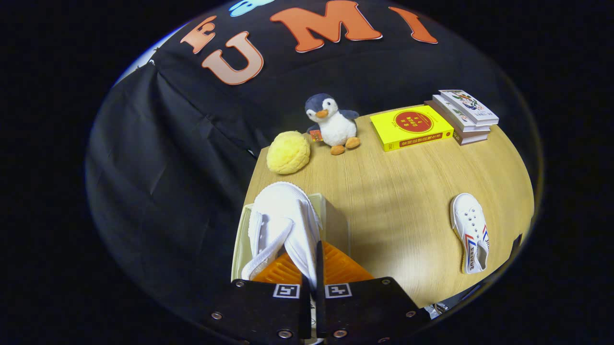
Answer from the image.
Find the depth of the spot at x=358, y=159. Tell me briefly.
I'd estimate 47 cm.

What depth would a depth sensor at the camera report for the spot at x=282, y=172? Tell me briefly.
53 cm.

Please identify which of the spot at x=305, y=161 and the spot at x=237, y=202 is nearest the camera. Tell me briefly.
Going with the spot at x=305, y=161.

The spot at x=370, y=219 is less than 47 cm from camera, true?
yes

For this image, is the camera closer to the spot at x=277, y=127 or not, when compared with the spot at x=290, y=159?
no

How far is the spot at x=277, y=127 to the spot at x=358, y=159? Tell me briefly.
Roughly 57 cm.

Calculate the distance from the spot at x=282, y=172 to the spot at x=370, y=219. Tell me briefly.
Approximately 33 cm.

